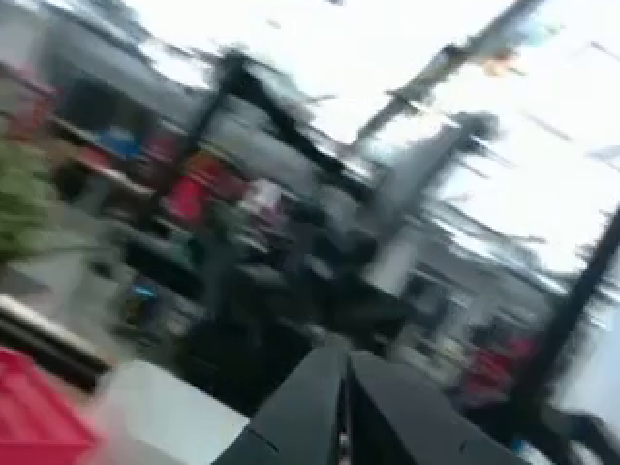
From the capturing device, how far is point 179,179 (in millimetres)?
1221

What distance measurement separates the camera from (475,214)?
3.828 metres

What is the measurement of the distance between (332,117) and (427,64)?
0.640m

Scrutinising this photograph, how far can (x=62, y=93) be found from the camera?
3994 millimetres

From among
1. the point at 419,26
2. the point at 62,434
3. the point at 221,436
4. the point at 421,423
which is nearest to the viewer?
the point at 421,423

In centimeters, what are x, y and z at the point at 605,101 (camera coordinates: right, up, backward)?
(165.1, 72.8, -360.8)

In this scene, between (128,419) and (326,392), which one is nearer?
(326,392)

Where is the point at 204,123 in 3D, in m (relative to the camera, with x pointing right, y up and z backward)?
(-0.205, 0.209, -1.214)

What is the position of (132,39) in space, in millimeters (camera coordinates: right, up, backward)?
(-1178, 1271, -4173)

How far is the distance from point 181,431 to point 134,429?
4.8 centimetres

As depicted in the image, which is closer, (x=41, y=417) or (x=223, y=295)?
(x=41, y=417)

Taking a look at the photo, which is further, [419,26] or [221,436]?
[419,26]

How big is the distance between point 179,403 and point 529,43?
360.8 centimetres

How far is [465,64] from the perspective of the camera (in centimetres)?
374.3

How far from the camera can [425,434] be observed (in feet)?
0.238

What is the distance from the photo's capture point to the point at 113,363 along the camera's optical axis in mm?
712

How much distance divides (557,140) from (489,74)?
54.9 cm

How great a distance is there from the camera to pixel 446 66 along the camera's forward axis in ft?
12.496

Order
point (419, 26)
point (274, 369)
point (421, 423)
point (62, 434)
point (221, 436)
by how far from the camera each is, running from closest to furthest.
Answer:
1. point (421, 423)
2. point (62, 434)
3. point (221, 436)
4. point (274, 369)
5. point (419, 26)

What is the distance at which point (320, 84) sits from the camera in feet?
13.020

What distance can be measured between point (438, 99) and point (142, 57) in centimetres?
193.7

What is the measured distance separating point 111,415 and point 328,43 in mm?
3629

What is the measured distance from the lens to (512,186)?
3783 millimetres
